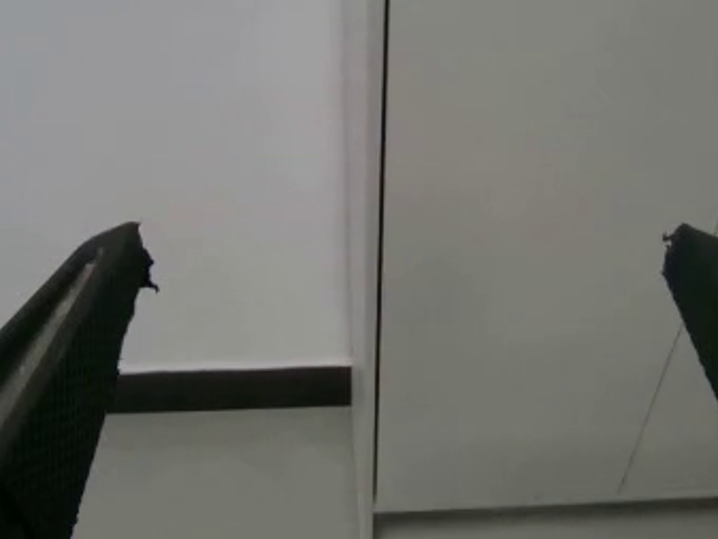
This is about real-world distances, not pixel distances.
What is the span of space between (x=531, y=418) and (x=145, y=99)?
20.96 inches

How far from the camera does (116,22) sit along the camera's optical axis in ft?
2.34

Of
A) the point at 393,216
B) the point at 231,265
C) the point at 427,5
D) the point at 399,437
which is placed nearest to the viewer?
the point at 427,5

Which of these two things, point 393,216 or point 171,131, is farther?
point 171,131

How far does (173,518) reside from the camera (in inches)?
35.18

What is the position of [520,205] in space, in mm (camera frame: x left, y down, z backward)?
(-123, -49, -530)

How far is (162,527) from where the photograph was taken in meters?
0.89

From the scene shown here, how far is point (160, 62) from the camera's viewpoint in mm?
739

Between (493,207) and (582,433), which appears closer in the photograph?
(493,207)

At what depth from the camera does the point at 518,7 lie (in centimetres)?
44.0

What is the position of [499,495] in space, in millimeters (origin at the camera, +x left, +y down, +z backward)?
(-153, 248, -760)

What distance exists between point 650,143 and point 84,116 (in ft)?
1.92

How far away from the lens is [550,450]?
0.72 metres

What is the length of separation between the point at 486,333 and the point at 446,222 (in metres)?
0.13

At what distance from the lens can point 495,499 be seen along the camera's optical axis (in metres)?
0.76

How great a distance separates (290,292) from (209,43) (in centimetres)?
33.5

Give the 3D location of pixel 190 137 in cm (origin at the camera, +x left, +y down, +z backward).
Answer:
(19.3, -15.1, -78.4)

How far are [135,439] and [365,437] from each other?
0.45m

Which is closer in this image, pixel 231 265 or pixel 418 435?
pixel 418 435

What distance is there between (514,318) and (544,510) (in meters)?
0.41

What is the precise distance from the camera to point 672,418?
70.6 centimetres

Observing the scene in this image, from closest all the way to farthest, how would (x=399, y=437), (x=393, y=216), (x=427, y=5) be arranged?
(x=427, y=5), (x=393, y=216), (x=399, y=437)

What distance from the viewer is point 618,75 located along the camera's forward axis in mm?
476
